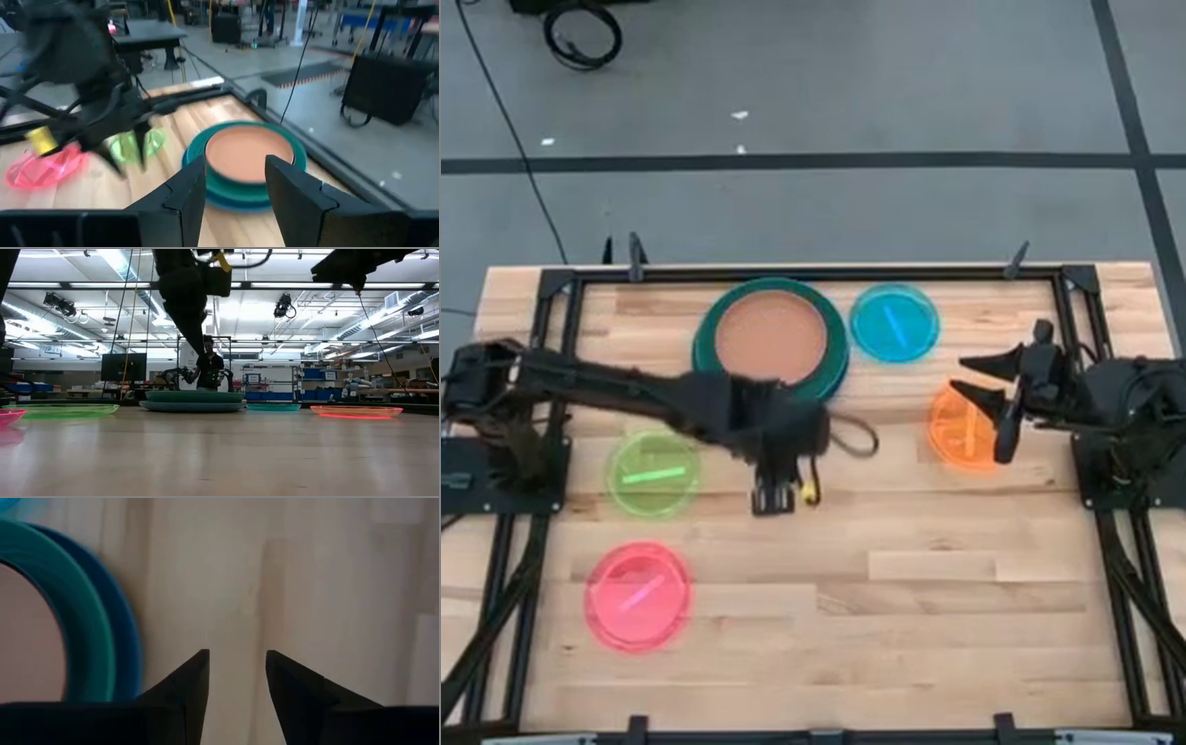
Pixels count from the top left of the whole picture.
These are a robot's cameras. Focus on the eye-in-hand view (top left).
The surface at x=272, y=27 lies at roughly 470.8 cm from the camera.
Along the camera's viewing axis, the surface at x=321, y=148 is 180.9 cm out.
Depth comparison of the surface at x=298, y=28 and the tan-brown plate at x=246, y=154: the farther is the surface at x=298, y=28.
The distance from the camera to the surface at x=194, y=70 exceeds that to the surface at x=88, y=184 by 297.5 cm.
